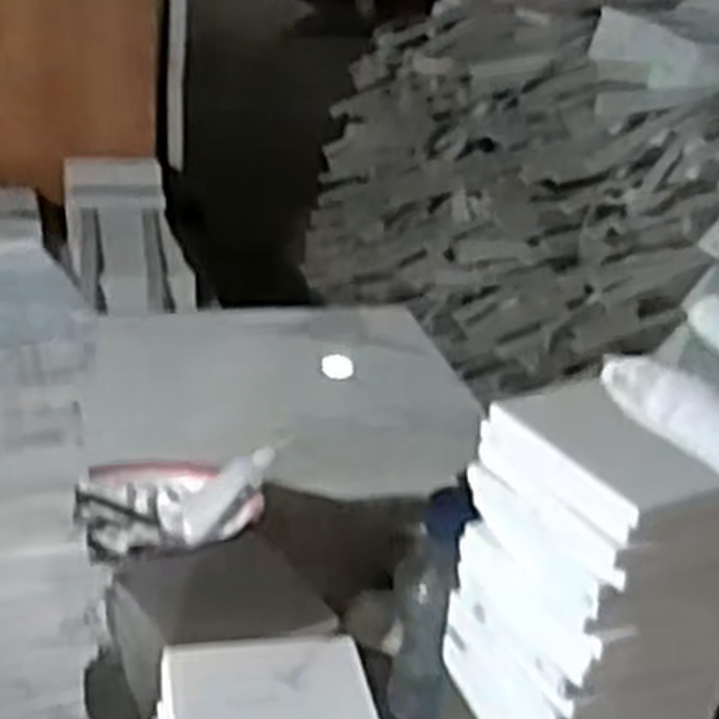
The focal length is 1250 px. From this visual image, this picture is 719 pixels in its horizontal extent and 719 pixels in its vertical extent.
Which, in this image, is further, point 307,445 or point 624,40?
point 624,40

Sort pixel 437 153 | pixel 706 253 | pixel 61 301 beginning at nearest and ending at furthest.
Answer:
1. pixel 61 301
2. pixel 706 253
3. pixel 437 153

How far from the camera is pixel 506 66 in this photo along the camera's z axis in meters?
2.634

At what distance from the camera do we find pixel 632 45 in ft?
7.994

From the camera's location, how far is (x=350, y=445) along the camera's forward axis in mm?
1027

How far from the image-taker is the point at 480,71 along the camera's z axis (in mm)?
2703

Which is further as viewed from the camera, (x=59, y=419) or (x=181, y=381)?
(x=181, y=381)

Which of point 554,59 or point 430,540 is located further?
point 554,59

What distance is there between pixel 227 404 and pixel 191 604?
0.288 m

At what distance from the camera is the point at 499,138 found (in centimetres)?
264.8

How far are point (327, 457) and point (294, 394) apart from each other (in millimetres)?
58

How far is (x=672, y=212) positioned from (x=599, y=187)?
0.145 m

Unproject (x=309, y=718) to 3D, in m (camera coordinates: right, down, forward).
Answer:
(-0.025, 0.178, 0.622)

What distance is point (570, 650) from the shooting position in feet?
1.909

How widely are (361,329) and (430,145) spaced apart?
1624mm

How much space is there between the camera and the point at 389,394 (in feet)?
3.503

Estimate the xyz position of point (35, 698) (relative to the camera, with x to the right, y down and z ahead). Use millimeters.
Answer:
(-168, 176, 642)

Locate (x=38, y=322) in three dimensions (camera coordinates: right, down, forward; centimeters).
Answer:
(-14.1, -1.6, 54.6)

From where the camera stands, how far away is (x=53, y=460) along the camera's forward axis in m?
0.601

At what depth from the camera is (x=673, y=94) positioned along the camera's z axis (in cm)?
237.7

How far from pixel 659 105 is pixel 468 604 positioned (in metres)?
1.915

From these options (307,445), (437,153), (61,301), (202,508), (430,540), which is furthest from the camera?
(437,153)

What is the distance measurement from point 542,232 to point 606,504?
1897mm
